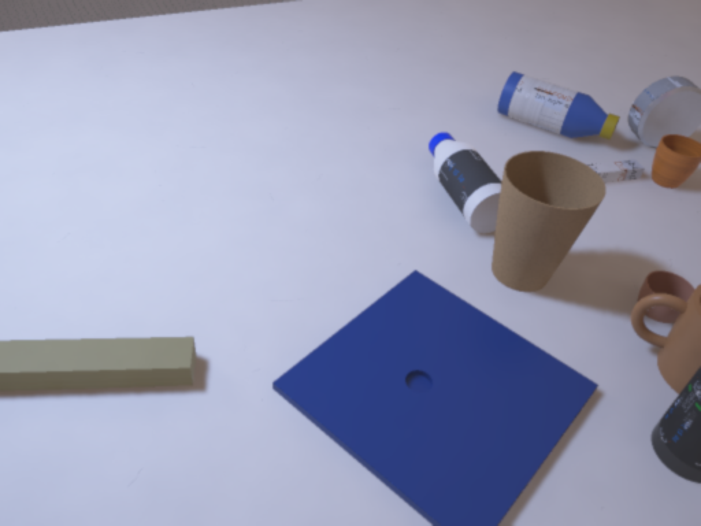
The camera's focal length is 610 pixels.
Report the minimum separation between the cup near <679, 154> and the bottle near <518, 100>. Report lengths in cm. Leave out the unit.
5.4

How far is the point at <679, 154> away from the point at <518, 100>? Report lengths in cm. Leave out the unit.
19.7

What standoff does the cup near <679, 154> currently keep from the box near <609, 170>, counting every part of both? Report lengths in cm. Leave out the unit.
1.0

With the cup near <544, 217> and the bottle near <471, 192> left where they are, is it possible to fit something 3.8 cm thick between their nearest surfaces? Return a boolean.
false

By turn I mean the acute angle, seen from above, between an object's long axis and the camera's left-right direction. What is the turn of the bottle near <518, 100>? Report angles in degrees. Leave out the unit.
31

